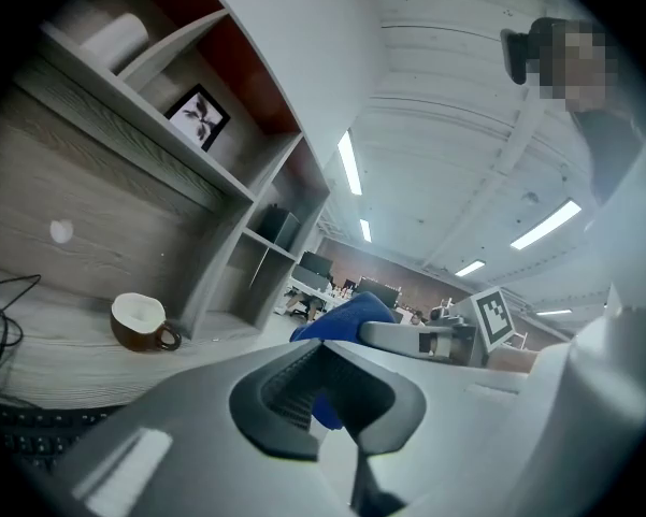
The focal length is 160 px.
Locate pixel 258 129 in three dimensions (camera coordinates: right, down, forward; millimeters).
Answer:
(-175, -357, 361)

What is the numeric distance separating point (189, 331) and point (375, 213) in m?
3.812

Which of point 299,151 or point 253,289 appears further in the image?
point 253,289

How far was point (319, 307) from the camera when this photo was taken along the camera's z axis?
10.461 feet

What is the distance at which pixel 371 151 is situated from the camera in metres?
2.099

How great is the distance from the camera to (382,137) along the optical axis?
5.891 ft

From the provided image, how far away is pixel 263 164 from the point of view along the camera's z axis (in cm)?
34.3

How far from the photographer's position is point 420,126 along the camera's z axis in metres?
1.394

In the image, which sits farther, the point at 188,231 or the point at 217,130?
the point at 188,231

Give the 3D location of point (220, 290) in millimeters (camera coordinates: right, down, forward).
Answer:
(-328, 103, 464)

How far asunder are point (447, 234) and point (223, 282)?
372.0cm

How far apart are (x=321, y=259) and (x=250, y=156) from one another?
101.19 inches

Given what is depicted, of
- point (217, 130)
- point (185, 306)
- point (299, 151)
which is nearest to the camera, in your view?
point (217, 130)

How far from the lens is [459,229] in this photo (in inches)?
92.18

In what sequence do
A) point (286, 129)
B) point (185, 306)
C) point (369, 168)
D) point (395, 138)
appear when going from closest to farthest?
point (185, 306)
point (286, 129)
point (395, 138)
point (369, 168)

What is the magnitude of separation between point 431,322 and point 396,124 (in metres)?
2.281

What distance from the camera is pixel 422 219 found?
290.4 centimetres

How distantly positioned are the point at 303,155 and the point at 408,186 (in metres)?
2.591

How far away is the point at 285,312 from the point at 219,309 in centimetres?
294.7

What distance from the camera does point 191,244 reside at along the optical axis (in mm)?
338

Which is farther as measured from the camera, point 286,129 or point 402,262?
point 402,262

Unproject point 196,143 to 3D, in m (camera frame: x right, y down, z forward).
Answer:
(-0.245, -0.227, 0.227)

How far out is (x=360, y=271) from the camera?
4888 millimetres
